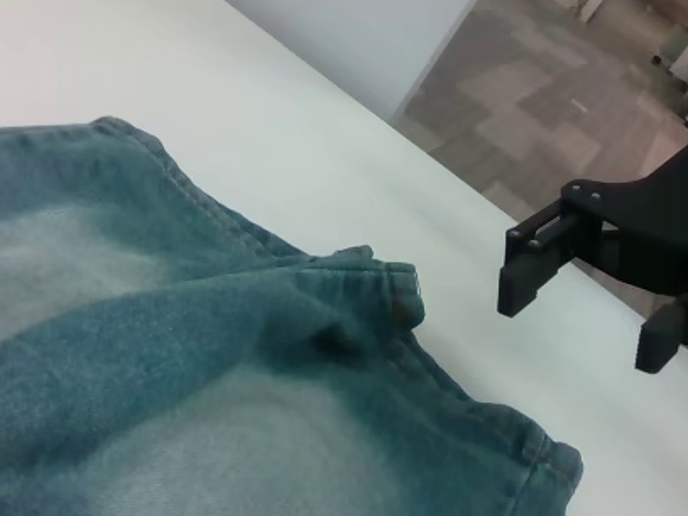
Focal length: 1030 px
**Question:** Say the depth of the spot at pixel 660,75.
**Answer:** 728.8 centimeters.

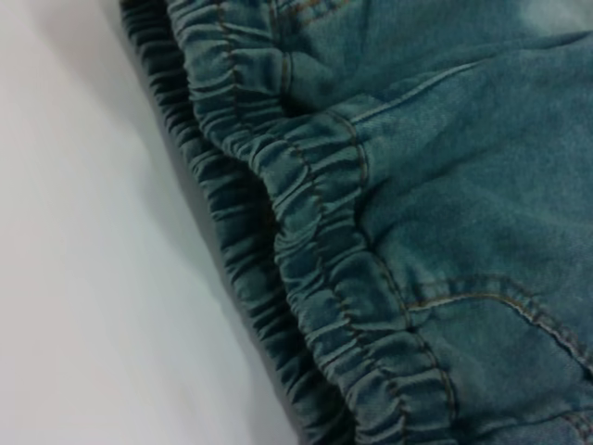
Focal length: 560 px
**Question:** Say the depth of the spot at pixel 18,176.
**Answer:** 18.9 centimeters.

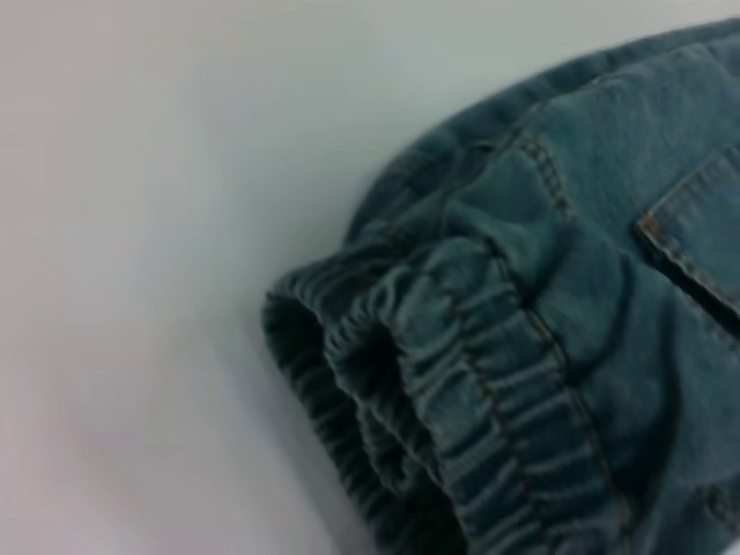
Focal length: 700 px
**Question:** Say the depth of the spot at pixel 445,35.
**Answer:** 33.4 centimeters.

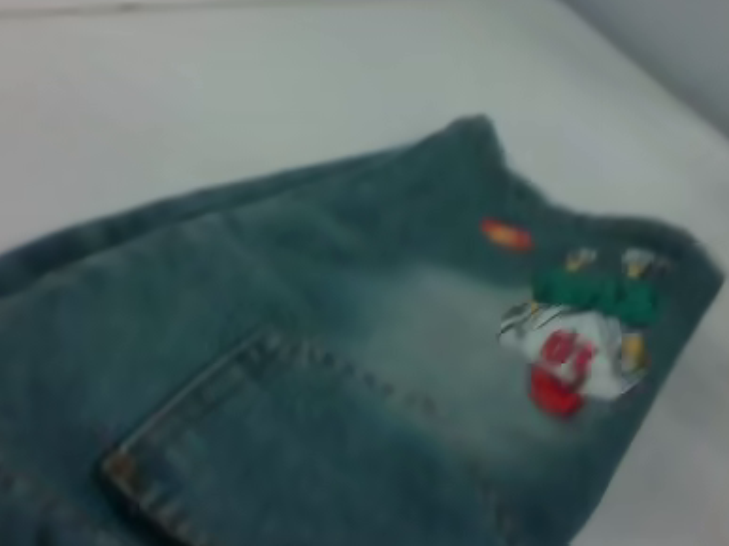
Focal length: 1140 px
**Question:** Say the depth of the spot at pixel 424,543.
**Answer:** 36.4 centimeters.

